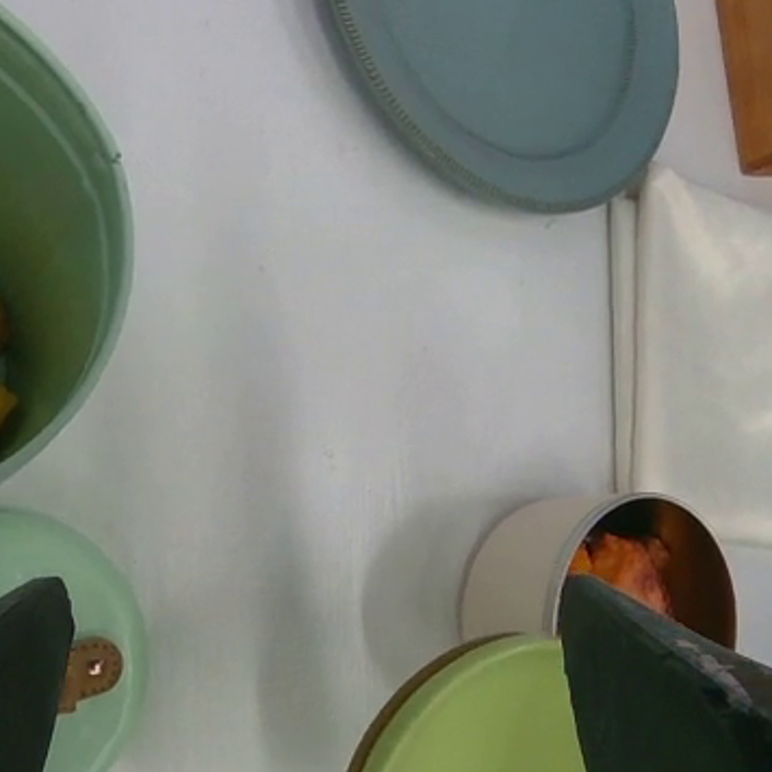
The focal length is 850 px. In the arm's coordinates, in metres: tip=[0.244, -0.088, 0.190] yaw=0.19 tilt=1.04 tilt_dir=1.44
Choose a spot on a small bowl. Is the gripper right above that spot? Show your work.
Small bowl: pixel (515, 580)
Where the gripper would land: (94, 575)
Offset right in the image ~ 0.171 m
Offset up in the image ~ -0.005 m
Image right, in the arm's axes = (cos(yaw), sin(yaw)) = (cos(0.19), sin(0.19)) = (0.982, 0.189)
Image up, in the arm's axes = (-sin(yaw), cos(yaw)) = (-0.189, 0.982)
Move = offset right * image right + offset up * image up = 0.171 * (0.982, 0.189) + (-0.005) * (-0.189, 0.982) = (0.169, 0.027) m
New position = tip + move = (0.244, -0.088) + (0.169, 0.027) = (0.413, -0.061) m
Length of the move = sqrt(0.169**2 + 0.027**2) = 0.171 m
Lined up (within 0.02 m)? 0.171 >= 0.02, so no
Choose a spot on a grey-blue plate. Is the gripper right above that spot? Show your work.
Grey-blue plate: pixel (523, 76)
Where the gripper would land: (94, 575)
Offset right in the image ~ 0.207 m
Offset up in the image ~ 0.239 m
Image right, in the arm's axes = (cos(yaw), sin(yaw)) = (cos(0.19), sin(0.19)) = (0.982, 0.189)
Image up, in the arm's axes = (-sin(yaw), cos(yaw)) = (-0.189, 0.982)
Move = offset right * image right + offset up * image up = 0.207 * (0.982, 0.189) + 0.239 * (-0.189, 0.982) = (0.158, 0.274) m
New position = tip + move = (0.244, -0.088) + (0.158, 0.274) = (0.402, 0.186) m
Length of the move = sqrt(0.158**2 + 0.274**2) = 0.316 m
Lined up (within 0.02 m)? 0.316 >= 0.02, so no
